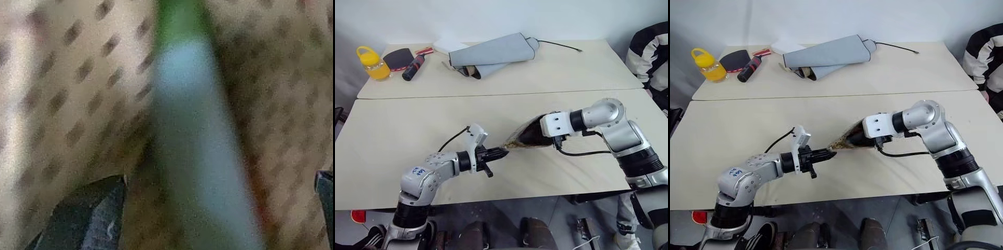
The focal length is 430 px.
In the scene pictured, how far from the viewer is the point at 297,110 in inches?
4.78

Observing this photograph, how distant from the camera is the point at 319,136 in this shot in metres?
0.117

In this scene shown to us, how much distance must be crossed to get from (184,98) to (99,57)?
31mm

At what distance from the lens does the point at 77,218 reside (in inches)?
2.81

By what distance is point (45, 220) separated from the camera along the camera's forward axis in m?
0.080

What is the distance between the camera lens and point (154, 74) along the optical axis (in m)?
0.119

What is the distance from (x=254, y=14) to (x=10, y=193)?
75 mm

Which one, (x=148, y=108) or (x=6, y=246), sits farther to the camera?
(x=148, y=108)

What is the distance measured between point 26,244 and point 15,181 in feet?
0.037

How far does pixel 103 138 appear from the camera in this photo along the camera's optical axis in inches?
4.23

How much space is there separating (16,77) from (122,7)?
1.47 inches

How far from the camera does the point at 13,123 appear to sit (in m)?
0.072

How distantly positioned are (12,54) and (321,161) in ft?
0.283

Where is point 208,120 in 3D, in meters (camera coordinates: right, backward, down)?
(0.012, -0.116, -0.001)

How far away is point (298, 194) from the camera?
0.124 meters

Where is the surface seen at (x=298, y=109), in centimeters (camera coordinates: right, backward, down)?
(3.8, -12.1, -0.5)

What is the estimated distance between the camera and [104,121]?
4.16 inches

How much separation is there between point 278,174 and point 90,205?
0.231 feet

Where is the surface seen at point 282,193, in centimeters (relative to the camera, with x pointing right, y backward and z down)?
(3.5, -12.6, 2.1)

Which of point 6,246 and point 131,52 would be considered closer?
point 6,246
